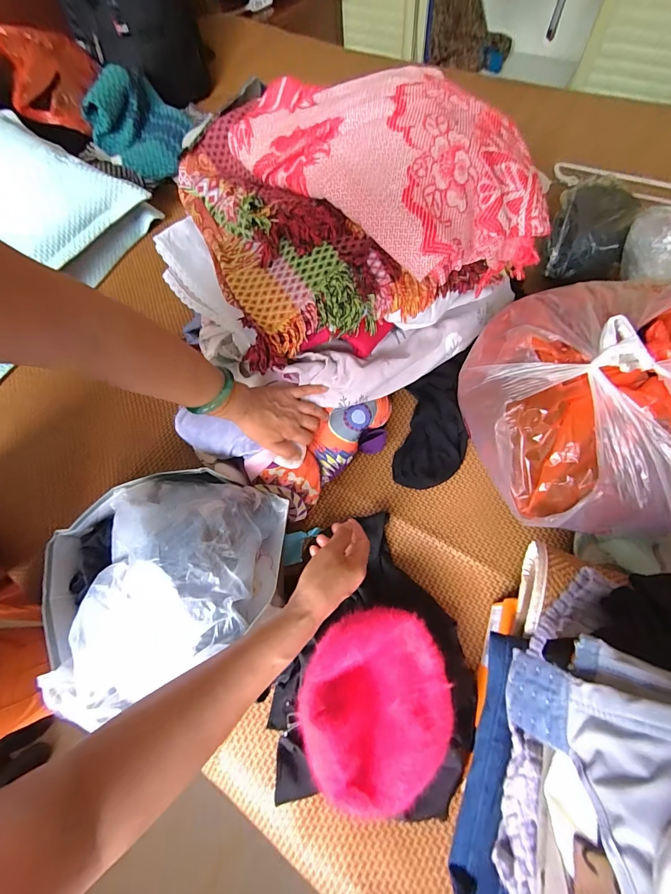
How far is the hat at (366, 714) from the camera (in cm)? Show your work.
Endpoints: (377, 607), (377, 819)
Physical span ≈ 24.6 cm
Apparent span = 819 - 607 = 212 px
Focal length ≈ 360 px
Depth = focal length · physical span / apparent span = 360 · 24.6 / 212 = 41.8 cm
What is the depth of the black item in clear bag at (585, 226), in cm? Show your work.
Endpoints: (605, 178), (572, 283)
Physical span ≈ 21.5 cm
Apparent span = √((605 - 572)² + (283 - 178)²) = 110 px
Depth = focal length · physical span / apparent span = 360 · 21.5 / 110 = 70.4 cm
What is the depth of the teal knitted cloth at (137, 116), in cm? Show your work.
Endpoints: (87, 91), (180, 155)
Physical span ≈ 30.4 cm
Apparent span = √((180 - 87)² + (155 - 91)²) = 113 px
Depth = focal length · physical span / apparent span = 360 · 30.4 / 113 = 96.8 cm
